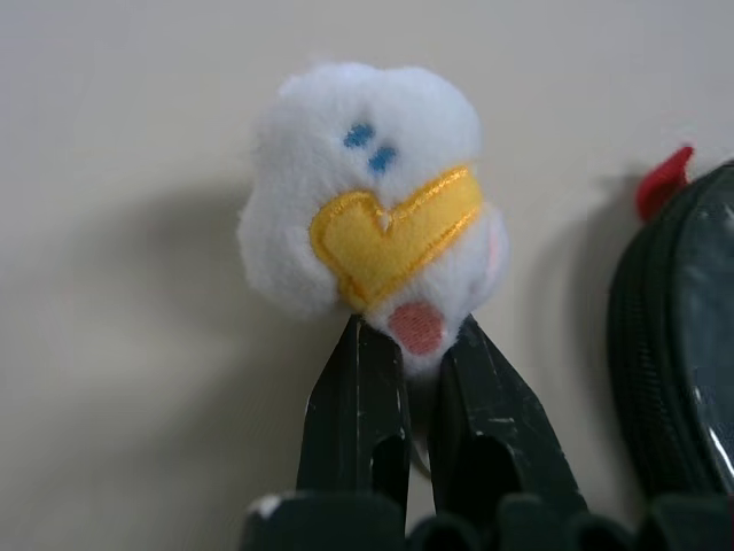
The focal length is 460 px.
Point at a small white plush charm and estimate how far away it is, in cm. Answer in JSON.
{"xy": [374, 202], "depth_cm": 7.4}
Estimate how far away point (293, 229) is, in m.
0.076
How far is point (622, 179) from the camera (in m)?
0.149
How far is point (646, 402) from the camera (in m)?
0.105
